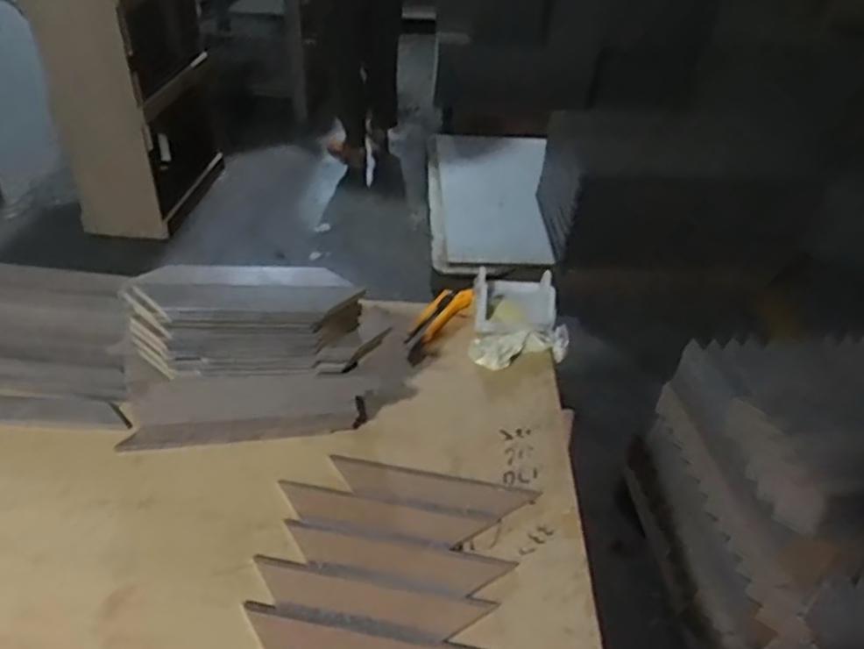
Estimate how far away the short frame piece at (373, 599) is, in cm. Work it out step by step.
Edges: (255, 563), (491, 610)
Actual size across the view ≈ 21.8 cm
Size in pixels = √((491 − 255)² + (610 − 563)²) = 241 px
Focal length ≈ 680 px
Depth = focal length × actual size / size in pixels = 680 × 21.8 / 241 = 61.5 cm
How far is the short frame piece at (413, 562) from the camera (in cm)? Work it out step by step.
Edges: (286, 524), (514, 567)
Actual size across the view ≈ 21.8 cm
Size in pixels = √((514 − 286)² + (567 − 524)²) = 232 px
Depth = focal length × actual size / size in pixels = 680 × 21.8 / 232 = 63.9 cm
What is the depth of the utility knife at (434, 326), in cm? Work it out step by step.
Edges: (470, 288), (407, 358)
Actual size across the view ≈ 13.1 cm
Size in pixels = √((470 − 407)² + (358 − 288)²) = 94 px
Depth = focal length × actual size / size in pixels = 680 × 13.1 / 94 = 94.8 cm
